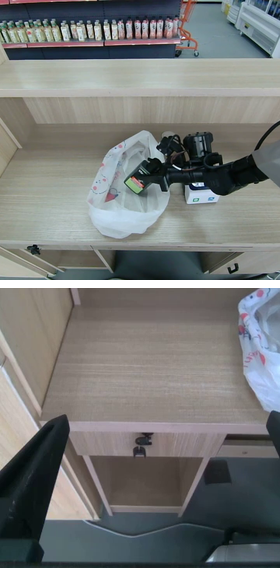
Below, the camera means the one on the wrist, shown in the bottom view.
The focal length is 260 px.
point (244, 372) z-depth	16.9 inches
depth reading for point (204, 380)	18.3 inches
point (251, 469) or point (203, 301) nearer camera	point (203, 301)
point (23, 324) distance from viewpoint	14.4 inches
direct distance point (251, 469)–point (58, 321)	39.2 inches
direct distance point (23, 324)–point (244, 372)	13.7 inches
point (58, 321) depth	19.9 inches
